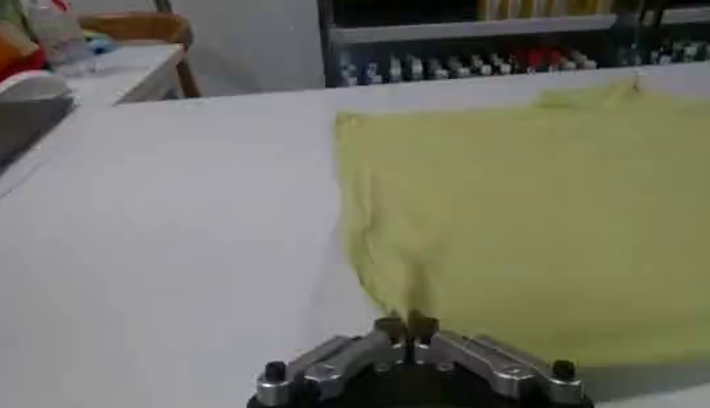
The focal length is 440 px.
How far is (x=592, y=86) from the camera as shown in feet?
2.024

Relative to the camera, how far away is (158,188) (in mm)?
452

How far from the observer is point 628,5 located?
128.0cm

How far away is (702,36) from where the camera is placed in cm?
151.4

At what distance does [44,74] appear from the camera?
28.35 inches

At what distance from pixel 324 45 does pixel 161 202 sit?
923mm

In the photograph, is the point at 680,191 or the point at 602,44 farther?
the point at 602,44

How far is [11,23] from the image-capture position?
0.811m

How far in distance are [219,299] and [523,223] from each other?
0.813 ft

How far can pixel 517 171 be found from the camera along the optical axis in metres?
0.431

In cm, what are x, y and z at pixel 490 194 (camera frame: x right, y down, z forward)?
(12.7, -0.9, 39.9)

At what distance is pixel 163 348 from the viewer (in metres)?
0.278

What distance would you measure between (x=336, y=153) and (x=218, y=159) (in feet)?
0.436

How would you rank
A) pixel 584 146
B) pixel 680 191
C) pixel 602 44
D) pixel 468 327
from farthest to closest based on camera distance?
pixel 602 44 → pixel 584 146 → pixel 680 191 → pixel 468 327

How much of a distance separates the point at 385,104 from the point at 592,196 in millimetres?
314

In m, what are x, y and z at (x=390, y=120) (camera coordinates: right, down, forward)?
(0.046, -0.106, 0.554)

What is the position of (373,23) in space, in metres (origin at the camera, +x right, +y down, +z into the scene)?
(0.059, -0.552, 1.340)

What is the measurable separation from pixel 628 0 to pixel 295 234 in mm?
1415

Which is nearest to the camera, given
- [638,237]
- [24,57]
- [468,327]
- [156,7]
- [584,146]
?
[468,327]

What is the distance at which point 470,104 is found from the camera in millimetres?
588

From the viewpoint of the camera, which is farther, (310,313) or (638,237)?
(638,237)

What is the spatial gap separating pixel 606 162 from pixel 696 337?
0.749 ft

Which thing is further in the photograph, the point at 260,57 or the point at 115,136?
the point at 260,57
